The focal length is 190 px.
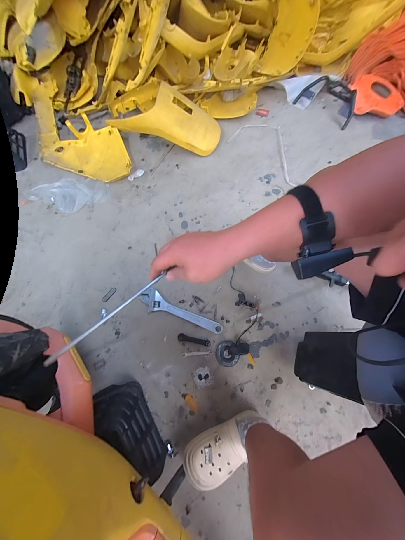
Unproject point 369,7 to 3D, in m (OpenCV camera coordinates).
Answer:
(0.921, -1.448, 1.034)

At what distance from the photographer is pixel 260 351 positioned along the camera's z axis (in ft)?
2.290

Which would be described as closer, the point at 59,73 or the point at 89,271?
the point at 89,271

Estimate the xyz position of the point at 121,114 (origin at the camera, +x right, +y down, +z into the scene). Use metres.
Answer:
(-0.462, -0.888, 1.068)

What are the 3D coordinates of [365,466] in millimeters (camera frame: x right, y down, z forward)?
(206, 248, 236)

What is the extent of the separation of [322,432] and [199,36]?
1.968m

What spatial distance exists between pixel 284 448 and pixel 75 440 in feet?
1.272

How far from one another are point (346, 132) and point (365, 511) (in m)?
1.425

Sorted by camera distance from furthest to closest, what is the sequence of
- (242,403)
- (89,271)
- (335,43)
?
(335,43) > (89,271) > (242,403)

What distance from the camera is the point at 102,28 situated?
3.315 ft

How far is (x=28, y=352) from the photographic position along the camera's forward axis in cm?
36.1

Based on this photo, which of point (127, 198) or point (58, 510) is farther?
point (127, 198)

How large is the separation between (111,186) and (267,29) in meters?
1.320

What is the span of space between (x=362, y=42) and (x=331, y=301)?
4.665ft

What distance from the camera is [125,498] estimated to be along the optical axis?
0.356 metres

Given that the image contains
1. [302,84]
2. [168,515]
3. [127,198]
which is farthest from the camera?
[302,84]

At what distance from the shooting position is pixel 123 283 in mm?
806

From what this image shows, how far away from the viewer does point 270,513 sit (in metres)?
0.220

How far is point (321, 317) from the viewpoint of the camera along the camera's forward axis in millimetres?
731

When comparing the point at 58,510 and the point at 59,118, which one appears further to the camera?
the point at 59,118

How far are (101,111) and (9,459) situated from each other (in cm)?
146.0

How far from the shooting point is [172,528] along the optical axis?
390 mm

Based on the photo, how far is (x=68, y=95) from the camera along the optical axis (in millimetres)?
1124
